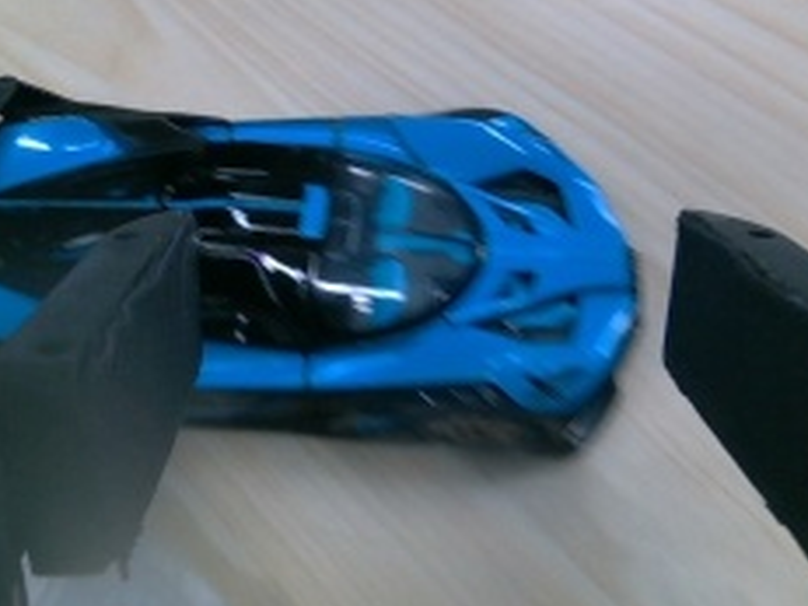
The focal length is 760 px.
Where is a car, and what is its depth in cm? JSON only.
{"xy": [417, 274], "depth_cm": 14.4}
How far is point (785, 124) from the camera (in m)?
0.184
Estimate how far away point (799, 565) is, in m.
0.133
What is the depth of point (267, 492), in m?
0.148
